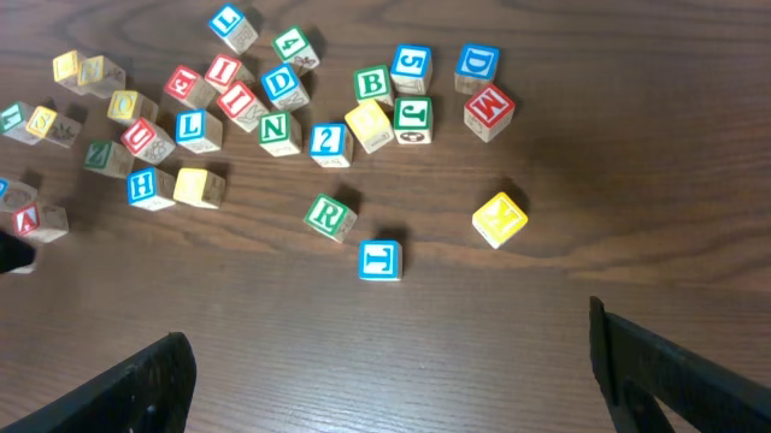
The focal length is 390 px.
Which side of the image would the yellow cube at (199, 190) move toward on its way to the blue-topped cube at (378, 253), the left or the right?
right
Horizontal direction for moving the yellow cube at (199, 190) to the yellow-topped cube at (368, 120)? (left/right)
right
Is the blue-topped cube at (378, 253) over 5 centimetres across? True or false?
false
To get the yellow cube at (199, 190) to the yellow-topped cube at (368, 120), which way does it have to go in the frame: down or up?
up
